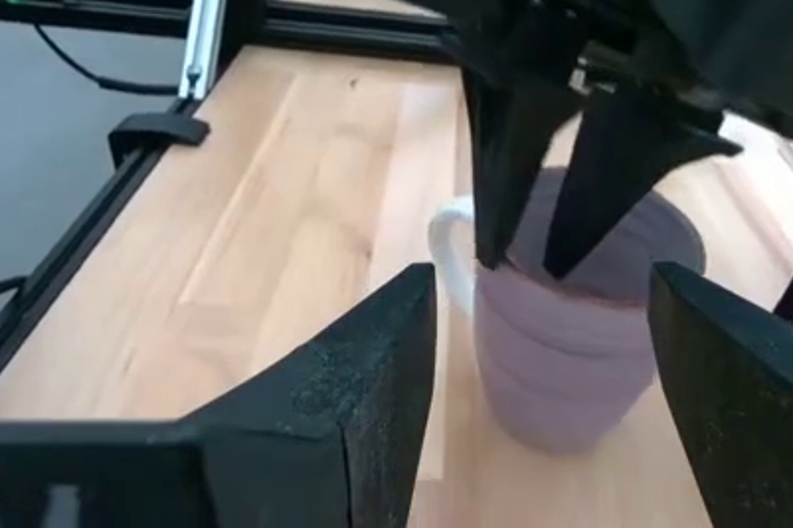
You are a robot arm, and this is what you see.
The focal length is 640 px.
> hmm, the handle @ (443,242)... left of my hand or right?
left
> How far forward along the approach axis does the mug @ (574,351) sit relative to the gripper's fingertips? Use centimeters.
8.9cm
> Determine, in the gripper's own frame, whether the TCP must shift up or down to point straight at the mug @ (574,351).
down
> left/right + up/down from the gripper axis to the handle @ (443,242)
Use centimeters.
left: 3.2cm, down: 7.9cm
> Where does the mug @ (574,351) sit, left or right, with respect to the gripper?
right
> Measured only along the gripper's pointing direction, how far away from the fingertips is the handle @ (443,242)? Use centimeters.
17.4cm
